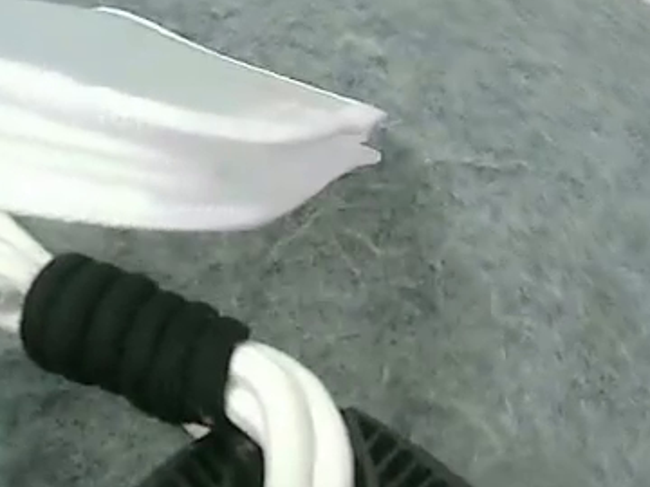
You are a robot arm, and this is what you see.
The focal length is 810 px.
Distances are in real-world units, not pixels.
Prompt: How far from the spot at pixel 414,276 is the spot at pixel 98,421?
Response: 5.0 in

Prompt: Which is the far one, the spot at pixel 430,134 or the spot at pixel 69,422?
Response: the spot at pixel 430,134

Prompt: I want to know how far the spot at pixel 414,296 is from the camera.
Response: 12.1 in

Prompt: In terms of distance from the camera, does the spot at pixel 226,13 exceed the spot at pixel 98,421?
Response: yes

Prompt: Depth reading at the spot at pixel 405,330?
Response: 11.8 in

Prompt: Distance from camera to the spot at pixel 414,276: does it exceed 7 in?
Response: yes

